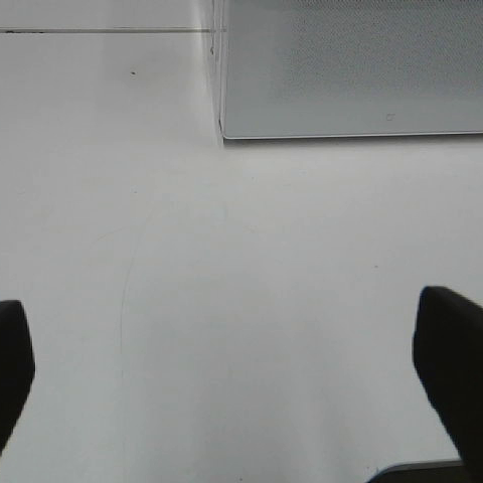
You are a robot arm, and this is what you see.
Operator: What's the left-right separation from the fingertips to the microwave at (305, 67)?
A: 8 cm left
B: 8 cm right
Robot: B
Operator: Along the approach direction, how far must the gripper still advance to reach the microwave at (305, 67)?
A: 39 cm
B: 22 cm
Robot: A
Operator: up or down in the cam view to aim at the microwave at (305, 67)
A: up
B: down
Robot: A
